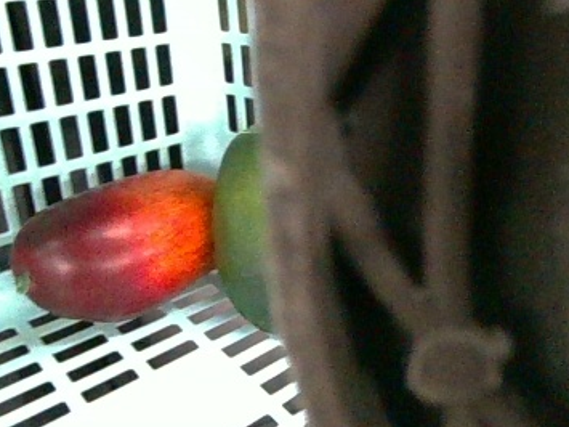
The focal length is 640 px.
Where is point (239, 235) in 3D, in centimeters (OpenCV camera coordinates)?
(-1.8, 0.9, 27.1)

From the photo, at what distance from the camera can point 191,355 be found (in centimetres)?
27.9

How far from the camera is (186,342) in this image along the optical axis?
0.950 ft

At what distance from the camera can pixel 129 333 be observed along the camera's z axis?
0.297 metres

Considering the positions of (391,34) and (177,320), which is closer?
(391,34)

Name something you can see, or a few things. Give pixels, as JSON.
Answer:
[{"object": "brown-grey handle", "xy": [480, 180]}]

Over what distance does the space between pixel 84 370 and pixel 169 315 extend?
0.140ft

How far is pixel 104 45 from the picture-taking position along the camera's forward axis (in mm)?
305

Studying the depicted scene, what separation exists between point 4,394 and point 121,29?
0.525 ft

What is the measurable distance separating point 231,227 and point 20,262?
0.290 ft

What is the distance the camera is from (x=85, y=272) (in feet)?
0.886

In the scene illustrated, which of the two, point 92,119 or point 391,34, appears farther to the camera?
point 92,119

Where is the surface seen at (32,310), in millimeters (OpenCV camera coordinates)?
(-118, 46, 317)

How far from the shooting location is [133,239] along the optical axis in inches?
10.76

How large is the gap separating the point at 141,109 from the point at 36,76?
52mm

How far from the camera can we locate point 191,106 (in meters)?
0.334

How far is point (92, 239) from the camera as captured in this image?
0.271 m
